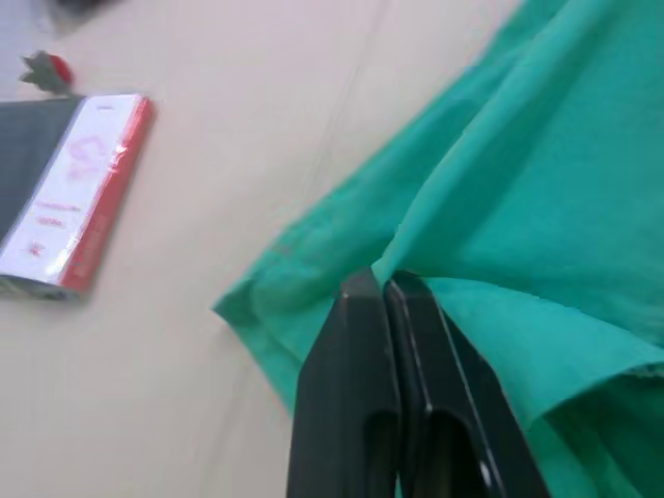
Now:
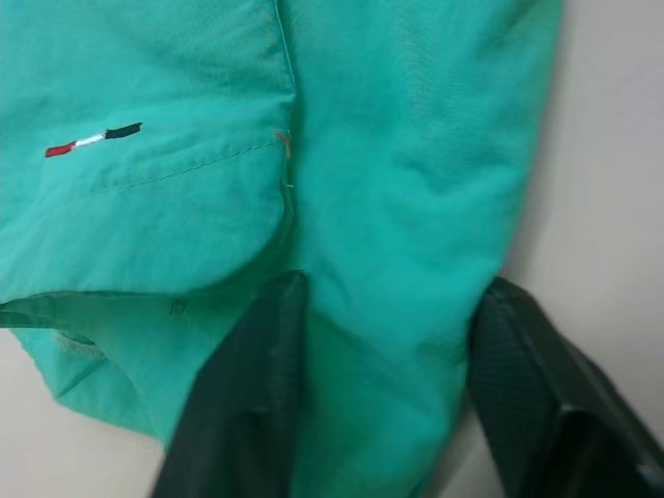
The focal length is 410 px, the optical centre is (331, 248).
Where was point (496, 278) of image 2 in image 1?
on the gripper
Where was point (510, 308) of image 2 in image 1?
on the gripper
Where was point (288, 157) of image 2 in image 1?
out of view
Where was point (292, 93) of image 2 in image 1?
out of view
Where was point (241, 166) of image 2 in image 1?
out of view
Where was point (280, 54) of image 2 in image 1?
out of view
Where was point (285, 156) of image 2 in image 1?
out of view
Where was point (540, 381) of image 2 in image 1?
on the gripper
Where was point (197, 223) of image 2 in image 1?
out of view
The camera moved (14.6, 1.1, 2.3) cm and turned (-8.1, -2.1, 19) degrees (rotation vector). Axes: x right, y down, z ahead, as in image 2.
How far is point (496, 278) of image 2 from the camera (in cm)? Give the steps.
Same point in image 1: it moves with the camera, so can't triangulate
Depth ≈ 8.0 cm
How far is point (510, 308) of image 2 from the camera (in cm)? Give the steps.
Same point in image 1: it moves with the camera, so can't triangulate
Depth ≈ 7.2 cm
